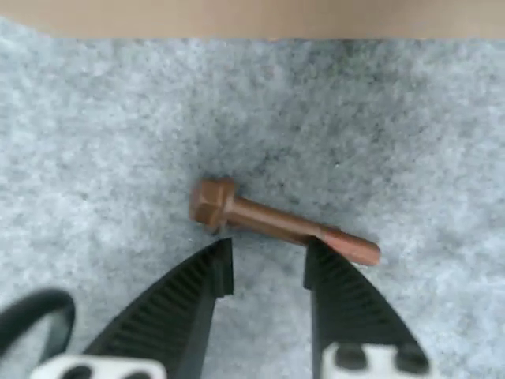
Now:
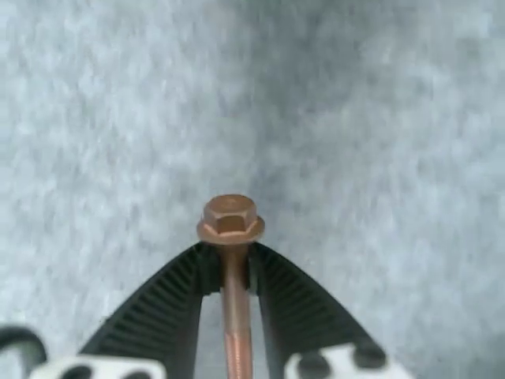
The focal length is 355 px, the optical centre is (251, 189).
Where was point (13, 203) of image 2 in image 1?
out of view
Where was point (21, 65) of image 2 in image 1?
out of view
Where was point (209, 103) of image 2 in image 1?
[72, 246]
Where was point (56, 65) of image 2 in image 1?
out of view
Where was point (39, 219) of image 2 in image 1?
out of view
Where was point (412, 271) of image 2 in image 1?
out of view
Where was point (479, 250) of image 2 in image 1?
out of view
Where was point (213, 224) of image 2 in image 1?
moved
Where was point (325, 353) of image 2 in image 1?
on the gripper
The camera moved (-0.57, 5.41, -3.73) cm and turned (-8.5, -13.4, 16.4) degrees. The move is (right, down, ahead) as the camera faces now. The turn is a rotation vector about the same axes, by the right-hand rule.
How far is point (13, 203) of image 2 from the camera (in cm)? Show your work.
Match in image 1: out of view, so can't triangulate
Depth ≈ 18.7 cm
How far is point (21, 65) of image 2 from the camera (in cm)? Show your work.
Match in image 1: out of view, so can't triangulate
Depth ≈ 16.2 cm
